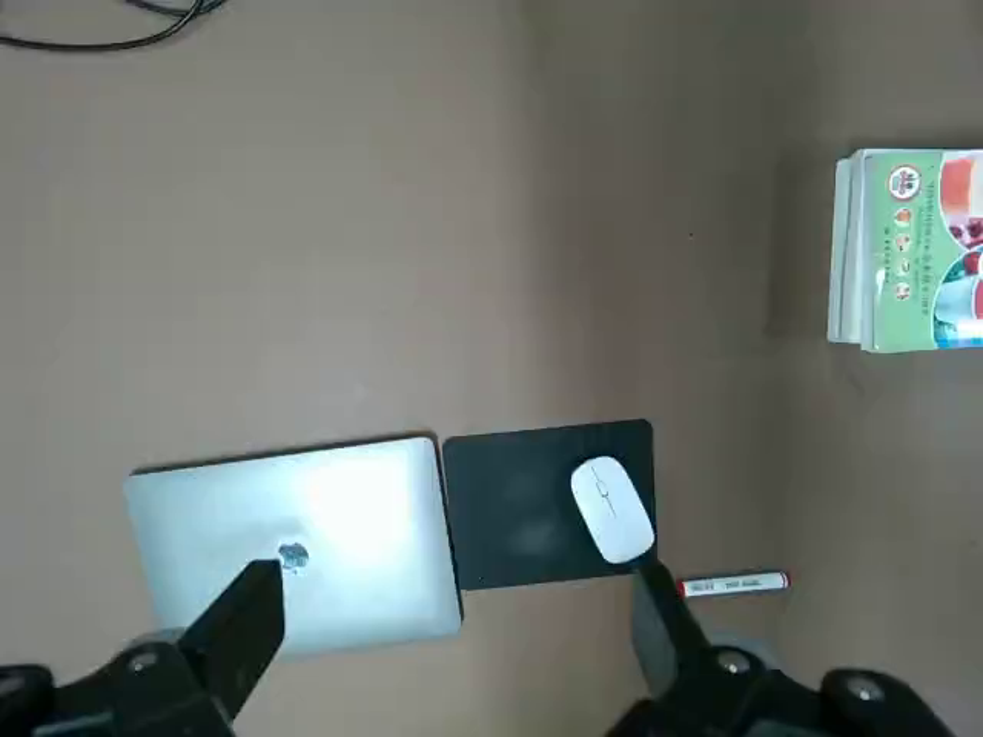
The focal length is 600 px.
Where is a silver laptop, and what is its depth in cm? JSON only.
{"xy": [349, 518], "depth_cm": 58.8}
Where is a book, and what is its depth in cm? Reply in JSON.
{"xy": [906, 292], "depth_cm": 53.5}
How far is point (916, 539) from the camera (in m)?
0.622
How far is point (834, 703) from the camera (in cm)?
8.9
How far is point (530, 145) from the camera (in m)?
0.547
